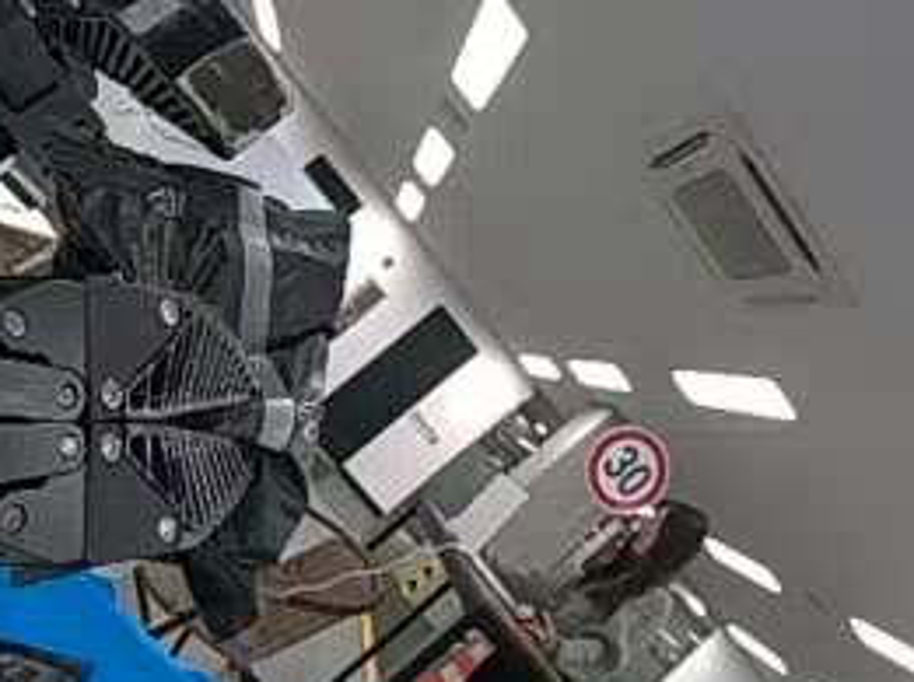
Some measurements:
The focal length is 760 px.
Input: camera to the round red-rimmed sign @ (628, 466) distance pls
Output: 400.9 cm
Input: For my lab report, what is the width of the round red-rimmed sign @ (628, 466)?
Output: 40.1 cm
